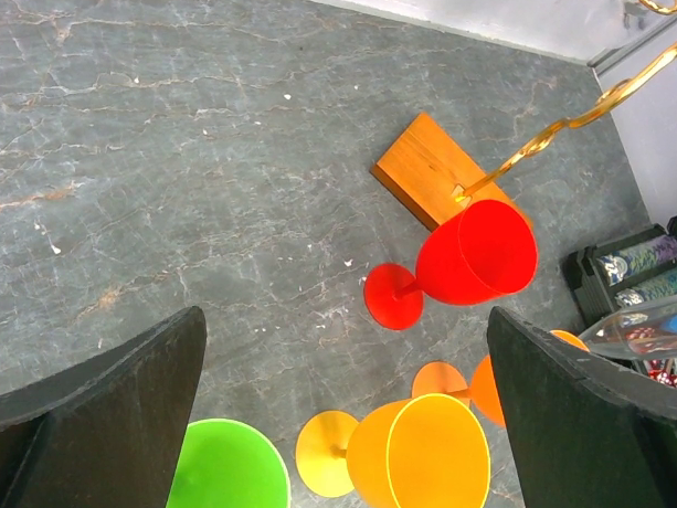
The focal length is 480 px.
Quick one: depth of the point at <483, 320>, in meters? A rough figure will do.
From where the picture was taken, the point at <483, 320> is about 0.56 m away.

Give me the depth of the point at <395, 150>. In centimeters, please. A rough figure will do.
The z-distance from the camera to the point at <395, 150> is 56 cm.

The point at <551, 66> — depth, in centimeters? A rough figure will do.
From the viewpoint of this photo, the point at <551, 66> is 81 cm away.

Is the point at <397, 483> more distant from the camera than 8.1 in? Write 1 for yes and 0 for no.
1

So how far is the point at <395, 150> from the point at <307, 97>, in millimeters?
The Euclidean distance from the point at <395, 150> to the point at <307, 97> measures 119 mm.

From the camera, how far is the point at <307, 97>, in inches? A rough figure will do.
Relative to the camera, the point at <307, 97> sits at a depth of 22 in.

